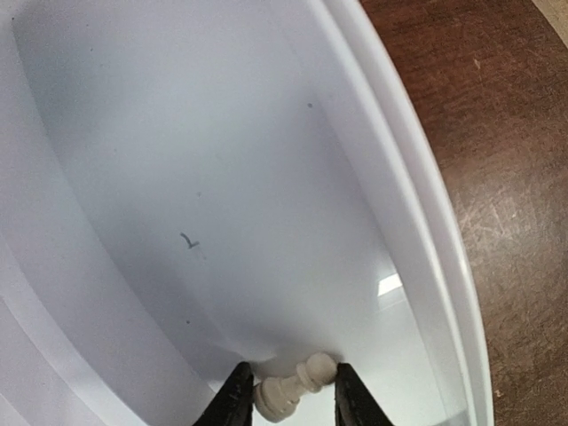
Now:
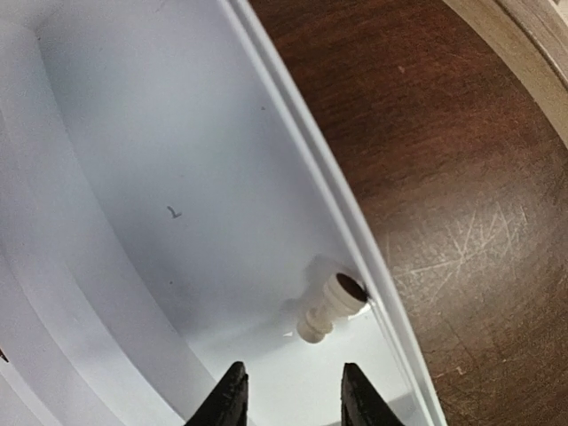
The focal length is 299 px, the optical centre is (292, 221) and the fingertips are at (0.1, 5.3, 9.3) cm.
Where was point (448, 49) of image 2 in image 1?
[524, 43]
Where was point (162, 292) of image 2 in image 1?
[177, 333]
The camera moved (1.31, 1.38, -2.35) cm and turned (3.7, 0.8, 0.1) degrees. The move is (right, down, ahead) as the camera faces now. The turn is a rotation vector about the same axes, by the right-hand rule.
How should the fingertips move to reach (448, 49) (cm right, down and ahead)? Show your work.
In image 1: (524, 43)
Lens distortion: too large to triangulate
Depth: about 9.2 cm
Right of the camera: about 6.1 cm
Down from the camera: about -6.7 cm
Offset = (right, down, depth) - fingertips = (6.1, -6.7, 9.2) - (0.1, 5.3, 9.3) = (6.0, -12.0, -0.1) cm
Between the fingers? no
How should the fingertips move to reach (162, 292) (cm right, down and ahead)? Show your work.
In image 1: (177, 333)
Lens distortion: noticeable, but triangulation still works here
Corrected for the turn = (177, 333) rotated by (-3.7, -0.8, -0.1) degrees = (169, 357)
Shift in y = 357 - 292 = 65 px
Pixels from centre = 357 - 221 = 136 px
Depth = (focal length * move down - pixels from centre * move ahead) / shift = (299 * 1.38 - 136 * (-2.35)) / 65 = (412.62 - (-319.6)) / 65 = 732.22 / 65 = 11.3 cm
Right of the camera: about -5.3 cm
Down from the camera: about 2.9 cm
Offset = (right, down, depth) - fingertips = (-5.3, 2.9, 11.3) - (0.1, 5.3, 9.3) = (-5.4, -2.4, 2.0) cm
Between the fingers? no
